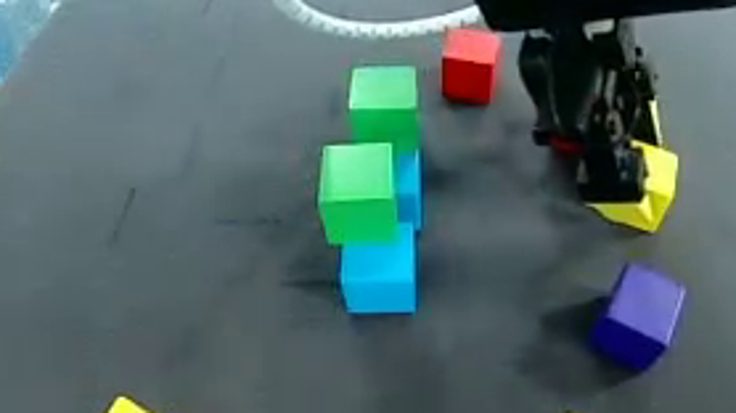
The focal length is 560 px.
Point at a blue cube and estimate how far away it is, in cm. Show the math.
Location: (374, 274)
Opposite edges: (340, 268), (416, 268)
Apparent size = 416 - 340 = 76 px
Physical size: about 3.2 cm
Depth = focal length * physical size / apparent size = 560 * 3.2 / 76 = 23.6 cm
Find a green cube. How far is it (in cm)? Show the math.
Location: (358, 170)
Opposite edges: (357, 144), (357, 242)
Apparent size = 242 - 144 = 98 px
Physical size: about 4.0 cm
Depth = focal length * physical size / apparent size = 560 * 4.0 / 98 = 22.9 cm
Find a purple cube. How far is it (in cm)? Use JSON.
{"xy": [634, 329], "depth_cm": 19.9}
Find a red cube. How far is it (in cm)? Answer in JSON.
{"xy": [469, 48], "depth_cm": 31.0}
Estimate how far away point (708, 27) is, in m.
0.357
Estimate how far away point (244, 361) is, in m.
0.243
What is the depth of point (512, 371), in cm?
22.7
